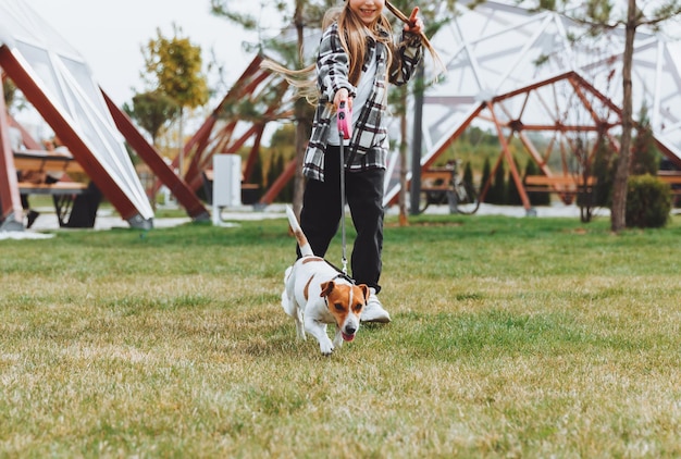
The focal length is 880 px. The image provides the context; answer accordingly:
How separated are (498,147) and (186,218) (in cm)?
957

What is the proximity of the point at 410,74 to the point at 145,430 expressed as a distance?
114 inches

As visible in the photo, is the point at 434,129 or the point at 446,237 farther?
the point at 434,129

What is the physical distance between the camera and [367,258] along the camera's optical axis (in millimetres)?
4773

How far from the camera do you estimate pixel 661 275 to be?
7285 millimetres

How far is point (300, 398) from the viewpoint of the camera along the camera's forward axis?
303cm

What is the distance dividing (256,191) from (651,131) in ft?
39.2

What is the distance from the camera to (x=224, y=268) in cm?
793

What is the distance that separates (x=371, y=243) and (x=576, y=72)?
16.1 metres

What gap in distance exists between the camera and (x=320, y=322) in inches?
152

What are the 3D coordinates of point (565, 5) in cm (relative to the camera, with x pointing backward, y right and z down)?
(-1222, 312, -311)

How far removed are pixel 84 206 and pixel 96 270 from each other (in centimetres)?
797

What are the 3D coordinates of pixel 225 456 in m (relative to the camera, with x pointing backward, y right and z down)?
(-2.38, -0.31, 0.61)

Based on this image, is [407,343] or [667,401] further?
[407,343]

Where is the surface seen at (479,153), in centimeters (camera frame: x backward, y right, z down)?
(-2441, 385, -210)

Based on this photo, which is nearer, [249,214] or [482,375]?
[482,375]

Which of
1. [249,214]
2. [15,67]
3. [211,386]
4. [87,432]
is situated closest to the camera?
[87,432]

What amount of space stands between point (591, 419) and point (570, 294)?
11.0ft

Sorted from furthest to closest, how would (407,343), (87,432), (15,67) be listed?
(15,67)
(407,343)
(87,432)

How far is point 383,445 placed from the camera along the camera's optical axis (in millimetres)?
2461

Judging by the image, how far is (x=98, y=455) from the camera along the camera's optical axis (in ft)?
7.84

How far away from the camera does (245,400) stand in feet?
9.79

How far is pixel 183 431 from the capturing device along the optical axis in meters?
2.62
